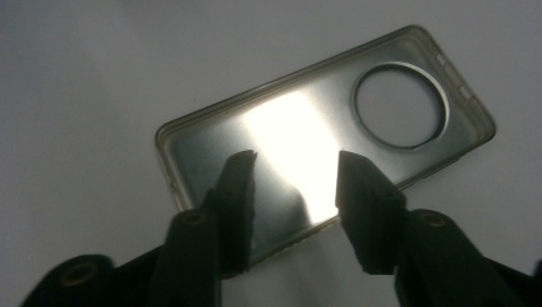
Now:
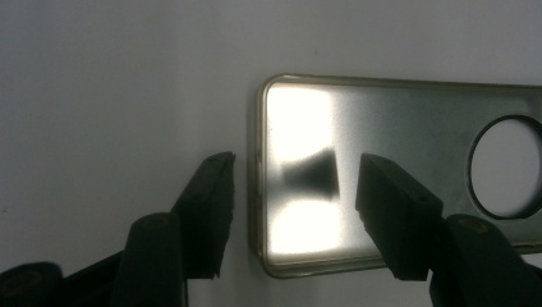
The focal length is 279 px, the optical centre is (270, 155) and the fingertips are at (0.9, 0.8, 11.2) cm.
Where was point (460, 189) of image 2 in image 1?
[365, 140]
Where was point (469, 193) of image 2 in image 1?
[375, 139]
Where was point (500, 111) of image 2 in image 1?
[361, 71]
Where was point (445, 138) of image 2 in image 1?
[330, 108]
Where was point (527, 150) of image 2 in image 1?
[408, 88]
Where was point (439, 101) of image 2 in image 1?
[306, 86]
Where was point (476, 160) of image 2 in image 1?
[365, 113]
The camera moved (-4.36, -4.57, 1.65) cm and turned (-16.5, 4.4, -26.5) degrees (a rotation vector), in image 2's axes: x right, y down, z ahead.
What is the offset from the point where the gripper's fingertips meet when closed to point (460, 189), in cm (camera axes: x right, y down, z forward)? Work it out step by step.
In image 1: (365, 140)
Lens distortion: small
Corrected for the turn = (365, 140) rotated by (16.5, -4.4, 26.5) degrees = (360, 101)
Shift in x = 360 - 460 = -100 px
Pixels from centre = 360 - 270 = 90 px
Depth = (focal length × move right - pixels from centre × move ahead) / shift = (279 × (-4.36) - 90 × 1.65) / (-100) = (-1216.44 - 148.5) / (-100) = -1364.94 / (-100) = 13.6 cm
Right of the camera ≈ 9.4 cm
Down from the camera ≈ 1.7 cm
Offset = (right, down, depth) - fingertips = (9.4, 1.7, 13.6) - (0.9, 0.8, 11.2) = (8.5, 0.9, 2.4) cm
Between the fingers? no
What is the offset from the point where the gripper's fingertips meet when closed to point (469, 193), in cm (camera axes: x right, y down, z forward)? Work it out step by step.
In image 1: (375, 139)
Lens distortion: small
Corrected for the turn = (375, 139) rotated by (16.5, -4.4, 26.5) degrees = (369, 105)
Shift in x = 369 - 469 = -100 px
Pixels from centre = 369 - 270 = 99 px
Depth = (focal length × move right - pixels from centre × move ahead) / shift = (279 × (-4.36) - 99 × 1.65) / (-100) = (-1216.44 - 163.35) / (-100) = -1379.79 / (-100) = 13.8 cm
Right of the camera ≈ 10.0 cm
Down from the camera ≈ 1.9 cm
Offset = (right, down, depth) - fingertips = (10.0, 1.9, 13.8) - (0.9, 0.8, 11.2) = (9.1, 1.1, 2.6) cm
Between the fingers? no
